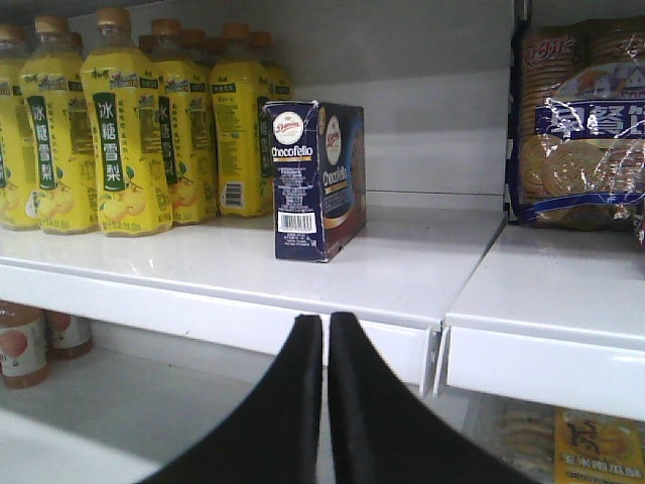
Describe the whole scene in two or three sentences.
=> White shelves hold packaged food and drinks, with a group of yellow bottles on the left, a dark blue Chocofello box near the middle and a large bag of round biscuits on the right. Below, part of a lower level shows reddish containers at the left and a yellow snack package at the right. Dark gripper fingers reach up from the bottom of the view.
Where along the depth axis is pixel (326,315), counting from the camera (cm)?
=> 28.6 cm
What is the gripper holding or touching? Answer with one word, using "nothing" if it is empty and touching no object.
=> nothing
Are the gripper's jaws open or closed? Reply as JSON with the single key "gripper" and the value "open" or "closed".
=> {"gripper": "closed"}
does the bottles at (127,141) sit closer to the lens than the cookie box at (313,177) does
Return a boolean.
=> false
